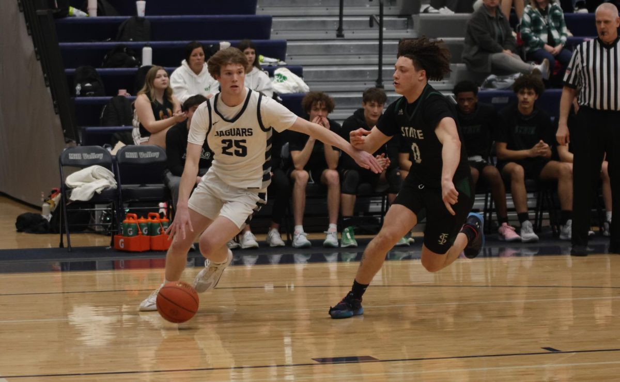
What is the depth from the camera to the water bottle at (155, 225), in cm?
1746.9
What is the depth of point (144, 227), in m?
17.38
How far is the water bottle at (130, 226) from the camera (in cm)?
1731.2
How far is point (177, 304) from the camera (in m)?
10.71
